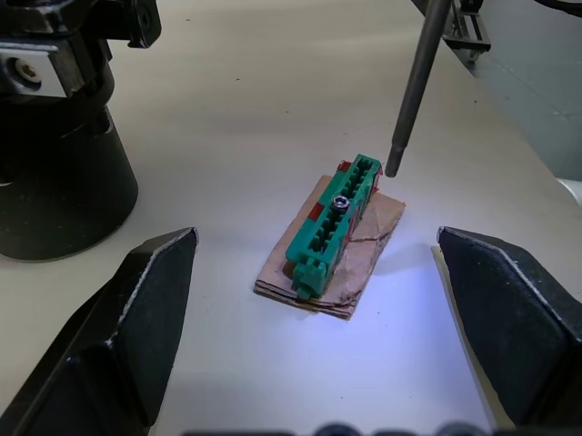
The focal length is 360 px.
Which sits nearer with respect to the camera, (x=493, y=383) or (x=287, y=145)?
(x=493, y=383)

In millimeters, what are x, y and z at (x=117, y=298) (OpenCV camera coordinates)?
(-32, 15, 66)

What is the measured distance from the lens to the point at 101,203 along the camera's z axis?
104mm

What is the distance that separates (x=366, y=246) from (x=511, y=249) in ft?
0.125

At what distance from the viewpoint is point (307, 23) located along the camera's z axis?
0.749 feet

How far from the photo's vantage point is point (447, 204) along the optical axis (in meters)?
0.115

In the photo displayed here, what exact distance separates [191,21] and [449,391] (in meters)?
0.246

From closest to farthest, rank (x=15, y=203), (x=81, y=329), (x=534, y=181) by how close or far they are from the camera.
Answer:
1. (x=81, y=329)
2. (x=15, y=203)
3. (x=534, y=181)

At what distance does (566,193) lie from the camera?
0.119m

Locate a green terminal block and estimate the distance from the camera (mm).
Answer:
(332,221), 101 mm

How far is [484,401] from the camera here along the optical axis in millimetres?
77

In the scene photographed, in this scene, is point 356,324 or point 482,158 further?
point 482,158

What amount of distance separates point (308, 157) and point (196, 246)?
54 mm

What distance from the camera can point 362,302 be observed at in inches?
3.73

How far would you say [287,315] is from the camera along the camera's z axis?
0.300 feet

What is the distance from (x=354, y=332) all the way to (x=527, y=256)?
0.138 ft

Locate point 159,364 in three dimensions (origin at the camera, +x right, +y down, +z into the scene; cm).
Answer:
(-2.8, 3.2, 7.5)

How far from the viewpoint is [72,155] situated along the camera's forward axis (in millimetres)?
89
